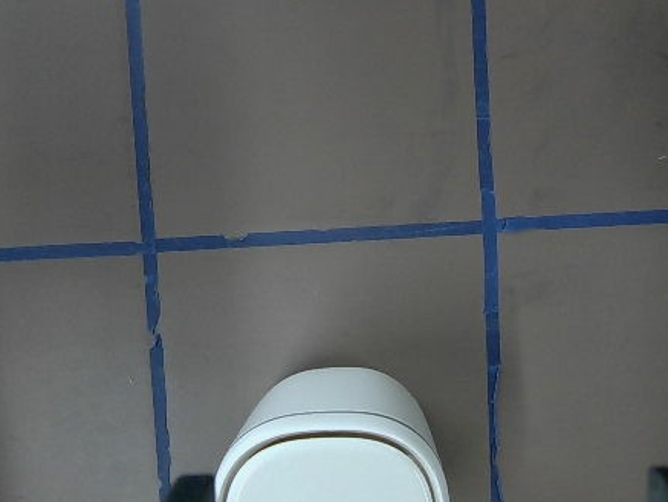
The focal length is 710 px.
If I'm looking through this camera, how far away is pixel (x=378, y=144)?
It's roughly 19.5 inches from the lens.

please estimate depth for pixel (x=275, y=202)
Depth: 19.9 inches.

From where this photo was taken, how far away is pixel (x=32, y=250)?
Looks like 20.4 inches.

So how far is pixel (x=64, y=46) from pixel (x=522, y=65)?
It comes to 12.5 inches.

Estimate the distance that separates pixel (x=275, y=202) and pixel (x=378, y=144).
Close to 3.3 inches.

If you stretched a string from pixel (x=129, y=469) straight to pixel (x=32, y=250), how long would it be?
About 6.8 inches.

How far away does pixel (x=522, y=65) sit from the point where this was shot?
Roughly 19.1 inches.

